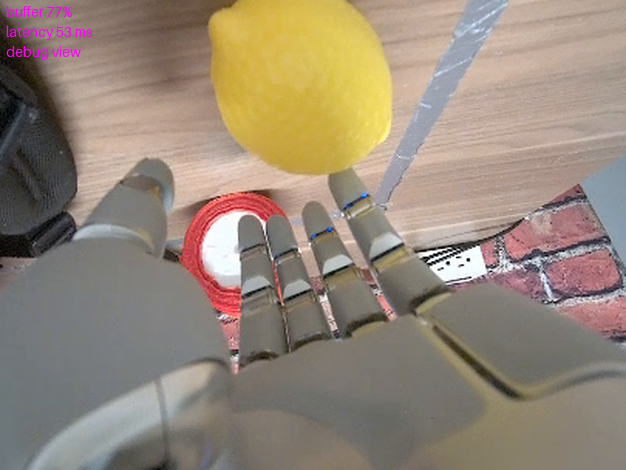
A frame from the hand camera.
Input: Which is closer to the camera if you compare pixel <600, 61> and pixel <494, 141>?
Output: Pixel <600, 61>
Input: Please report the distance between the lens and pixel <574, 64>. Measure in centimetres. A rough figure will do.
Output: ~22 cm
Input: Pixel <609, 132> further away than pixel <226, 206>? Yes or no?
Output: Yes
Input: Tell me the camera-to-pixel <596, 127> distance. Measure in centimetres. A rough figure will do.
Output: ~29 cm
